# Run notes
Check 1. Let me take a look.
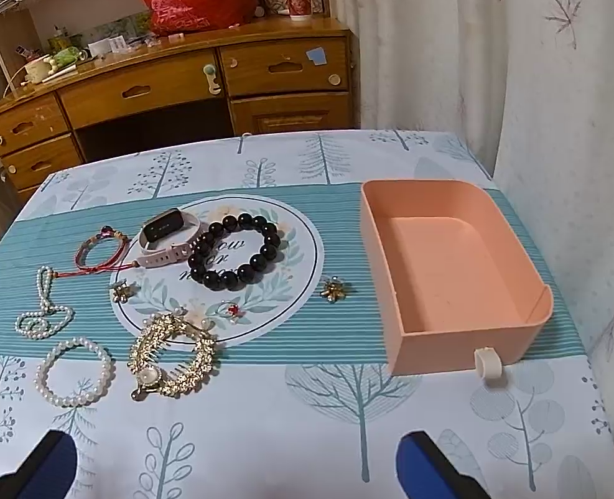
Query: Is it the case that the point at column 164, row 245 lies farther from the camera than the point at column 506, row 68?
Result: no
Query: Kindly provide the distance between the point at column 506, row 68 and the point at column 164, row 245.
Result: ~495 millimetres
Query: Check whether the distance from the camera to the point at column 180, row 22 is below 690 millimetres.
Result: no
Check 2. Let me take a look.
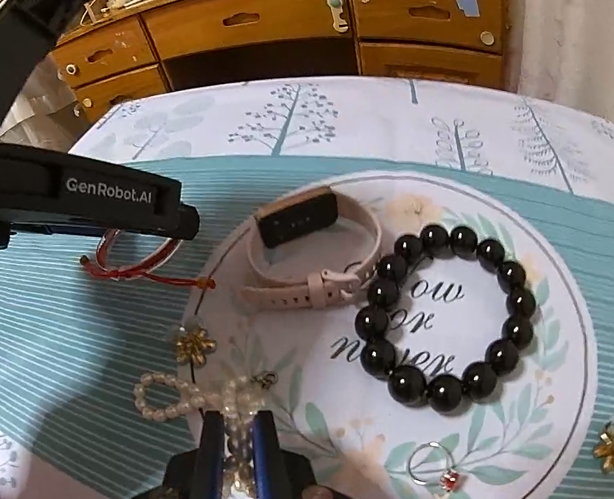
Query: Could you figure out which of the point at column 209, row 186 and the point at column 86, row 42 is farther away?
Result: the point at column 86, row 42
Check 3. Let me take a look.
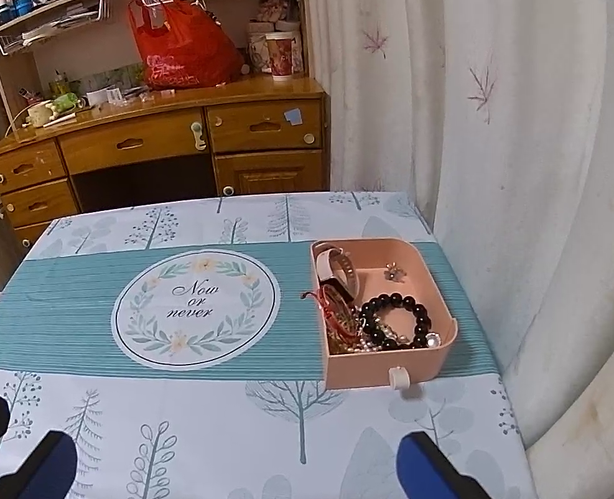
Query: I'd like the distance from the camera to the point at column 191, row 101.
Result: ~1021 millimetres
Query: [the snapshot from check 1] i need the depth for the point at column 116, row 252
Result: ~352 millimetres
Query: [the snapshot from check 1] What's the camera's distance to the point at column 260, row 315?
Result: ~294 millimetres
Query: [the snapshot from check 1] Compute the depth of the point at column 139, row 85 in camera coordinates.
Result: ~924 millimetres
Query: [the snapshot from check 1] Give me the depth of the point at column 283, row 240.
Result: ~358 millimetres
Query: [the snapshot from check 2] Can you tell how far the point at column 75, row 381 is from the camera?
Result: ~157 millimetres
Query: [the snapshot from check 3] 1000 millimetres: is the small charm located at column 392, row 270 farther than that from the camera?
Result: no
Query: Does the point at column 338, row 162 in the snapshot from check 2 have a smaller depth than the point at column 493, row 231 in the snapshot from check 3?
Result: yes
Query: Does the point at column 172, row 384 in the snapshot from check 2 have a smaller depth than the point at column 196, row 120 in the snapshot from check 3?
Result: yes
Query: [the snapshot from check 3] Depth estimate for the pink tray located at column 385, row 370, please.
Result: ~325 millimetres
